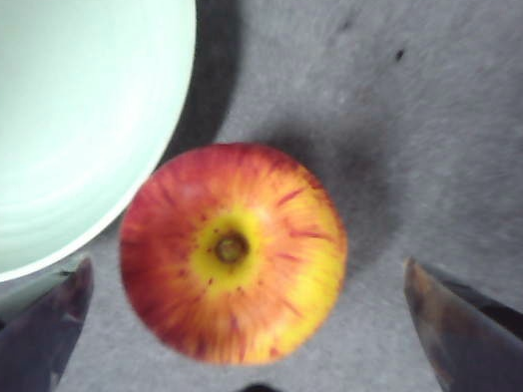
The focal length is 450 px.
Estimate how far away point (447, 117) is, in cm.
17.5
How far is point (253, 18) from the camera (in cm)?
18.9
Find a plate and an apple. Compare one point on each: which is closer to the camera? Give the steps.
Plate: pixel (60, 47), depth ≈ 20.2 cm
Apple: pixel (236, 241), depth ≈ 12.7 cm
Depths: 12.7 < 20.2
Closer: apple
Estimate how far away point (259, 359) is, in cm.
12.0
